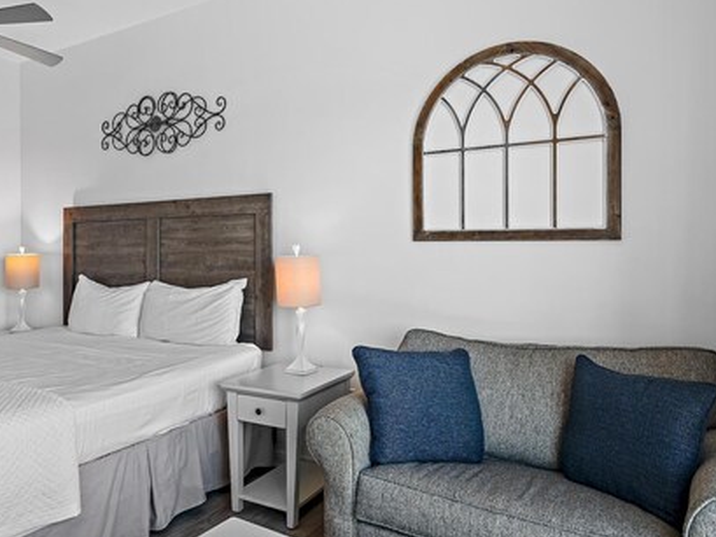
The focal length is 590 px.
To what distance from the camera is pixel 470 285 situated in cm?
282

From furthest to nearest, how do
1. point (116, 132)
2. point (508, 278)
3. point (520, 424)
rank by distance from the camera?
point (116, 132) > point (508, 278) > point (520, 424)

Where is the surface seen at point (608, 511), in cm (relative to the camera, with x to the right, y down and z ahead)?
(71, 70, 180)

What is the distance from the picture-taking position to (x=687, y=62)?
2.42 m

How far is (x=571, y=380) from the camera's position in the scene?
229 centimetres

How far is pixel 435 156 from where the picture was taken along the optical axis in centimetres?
289

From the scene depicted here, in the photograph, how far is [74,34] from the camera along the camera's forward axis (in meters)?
3.89

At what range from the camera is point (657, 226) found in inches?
97.2

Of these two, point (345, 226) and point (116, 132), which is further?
point (116, 132)

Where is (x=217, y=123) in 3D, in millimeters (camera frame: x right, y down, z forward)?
(-854, -883, 3517)

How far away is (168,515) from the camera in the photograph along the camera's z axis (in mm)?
2549

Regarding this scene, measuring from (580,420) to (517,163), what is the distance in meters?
1.16

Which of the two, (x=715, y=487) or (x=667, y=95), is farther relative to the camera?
(x=667, y=95)

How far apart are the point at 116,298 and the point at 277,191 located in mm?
1250

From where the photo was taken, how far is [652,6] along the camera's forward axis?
2468mm

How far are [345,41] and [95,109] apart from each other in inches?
79.7

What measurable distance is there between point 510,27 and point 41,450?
2.57 metres

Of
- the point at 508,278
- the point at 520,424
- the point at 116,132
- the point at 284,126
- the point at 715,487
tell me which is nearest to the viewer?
the point at 715,487

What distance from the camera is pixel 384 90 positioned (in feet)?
9.85

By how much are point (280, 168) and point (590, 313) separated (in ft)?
5.74

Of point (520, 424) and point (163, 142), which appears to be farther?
point (163, 142)

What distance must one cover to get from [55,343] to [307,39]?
2.25 metres

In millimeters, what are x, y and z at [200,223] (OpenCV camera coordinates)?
(-970, -280, 3548)
